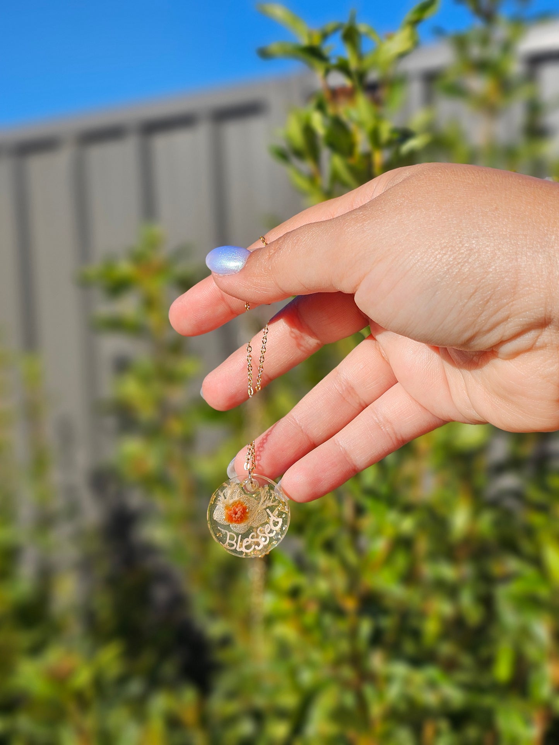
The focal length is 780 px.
The estimated depth of the green leaf at 352,42 from the camera is 52.8 cm.
